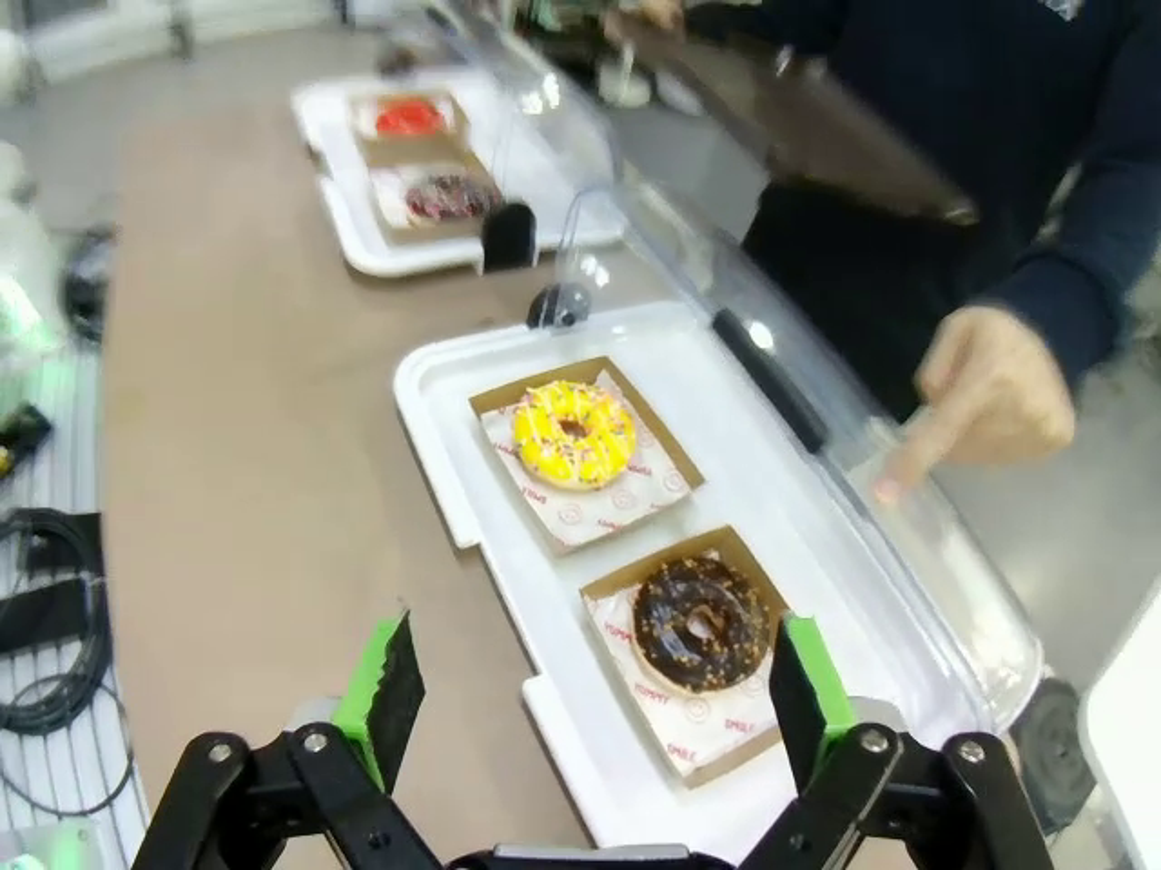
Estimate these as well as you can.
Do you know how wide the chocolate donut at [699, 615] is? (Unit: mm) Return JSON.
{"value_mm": 92}

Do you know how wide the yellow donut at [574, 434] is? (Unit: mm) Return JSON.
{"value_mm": 90}

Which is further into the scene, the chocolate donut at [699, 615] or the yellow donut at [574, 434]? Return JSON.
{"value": "yellow donut"}

